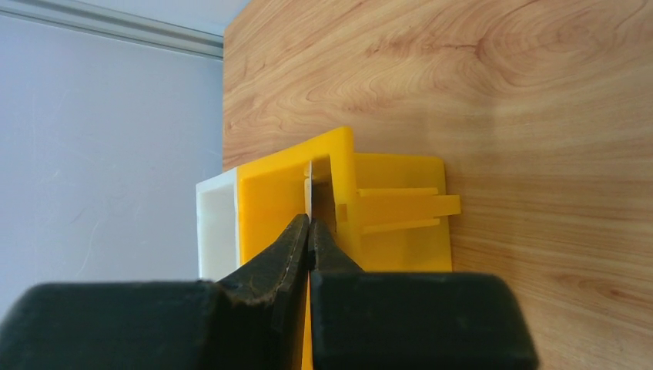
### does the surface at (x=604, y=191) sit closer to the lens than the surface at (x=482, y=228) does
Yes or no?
yes

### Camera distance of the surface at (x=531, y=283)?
about 5.8 inches

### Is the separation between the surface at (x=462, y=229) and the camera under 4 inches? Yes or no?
no

